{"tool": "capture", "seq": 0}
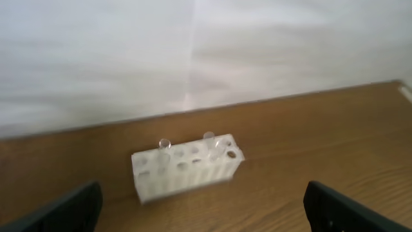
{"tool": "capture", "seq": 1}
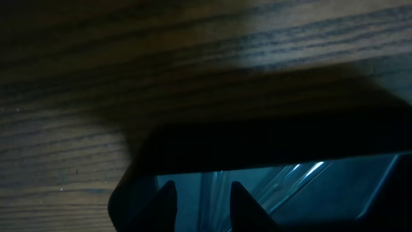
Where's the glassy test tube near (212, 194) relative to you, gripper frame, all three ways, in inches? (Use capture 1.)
I can touch the glassy test tube near (212, 194) with my fingertips by moving 0.2 in to the right, 1.3 in down and 1.2 in forward.

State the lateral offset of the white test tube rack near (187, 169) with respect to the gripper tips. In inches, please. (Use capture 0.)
The lateral shift required before the jaws line up with the white test tube rack near (187, 169) is 1.1 in to the left.

